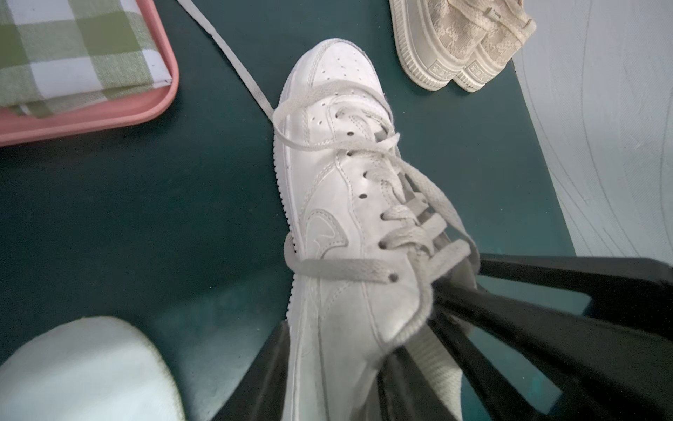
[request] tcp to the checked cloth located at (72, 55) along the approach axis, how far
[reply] roughly 3.1 inches
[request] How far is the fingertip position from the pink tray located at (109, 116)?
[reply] roughly 6.2 inches
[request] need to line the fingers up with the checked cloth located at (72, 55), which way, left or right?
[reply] left
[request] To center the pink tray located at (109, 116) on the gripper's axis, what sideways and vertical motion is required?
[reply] left 4.8 inches and up 2.8 inches
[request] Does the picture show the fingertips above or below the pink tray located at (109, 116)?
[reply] below
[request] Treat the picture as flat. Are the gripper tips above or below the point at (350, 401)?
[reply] above
